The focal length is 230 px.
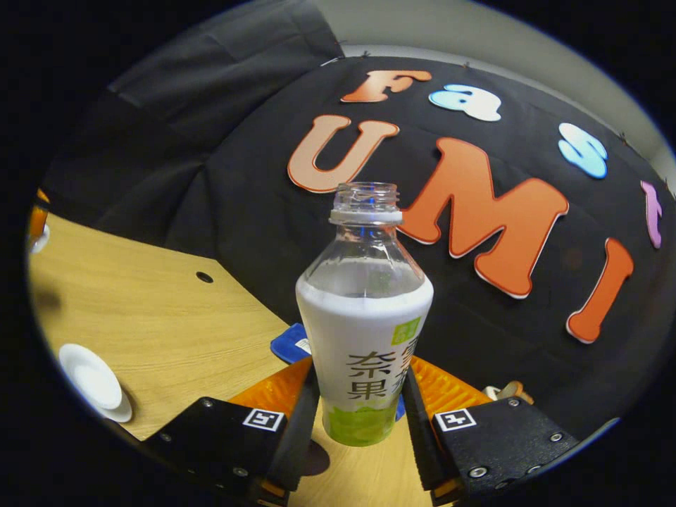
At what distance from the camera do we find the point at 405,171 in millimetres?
503

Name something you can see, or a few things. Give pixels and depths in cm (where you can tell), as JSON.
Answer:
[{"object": "bottle", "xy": [364, 331], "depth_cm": 7.8}, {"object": "counter", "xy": [153, 310]}, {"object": "teacup", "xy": [93, 380]}]

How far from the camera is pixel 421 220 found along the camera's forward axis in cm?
46.5

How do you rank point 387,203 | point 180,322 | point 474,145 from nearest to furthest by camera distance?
point 387,203 < point 180,322 < point 474,145

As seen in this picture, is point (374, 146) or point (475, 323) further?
point (374, 146)

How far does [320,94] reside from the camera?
69.7 cm

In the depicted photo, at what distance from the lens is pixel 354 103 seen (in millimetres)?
632

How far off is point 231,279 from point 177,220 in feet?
1.206

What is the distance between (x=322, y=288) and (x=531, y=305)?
494mm

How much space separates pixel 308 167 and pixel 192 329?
0.550m

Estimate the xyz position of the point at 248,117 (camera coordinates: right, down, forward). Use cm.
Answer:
(-40.2, -66.2, 75.7)

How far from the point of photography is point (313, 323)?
0.089 meters

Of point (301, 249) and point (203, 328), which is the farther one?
point (301, 249)

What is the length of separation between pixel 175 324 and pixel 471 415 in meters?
0.470

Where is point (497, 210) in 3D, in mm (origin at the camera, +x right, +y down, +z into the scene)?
(342, -109, 397)

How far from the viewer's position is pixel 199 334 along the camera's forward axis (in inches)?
14.04

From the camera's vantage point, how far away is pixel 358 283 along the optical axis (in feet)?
0.275

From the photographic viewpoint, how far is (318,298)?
0.085 meters
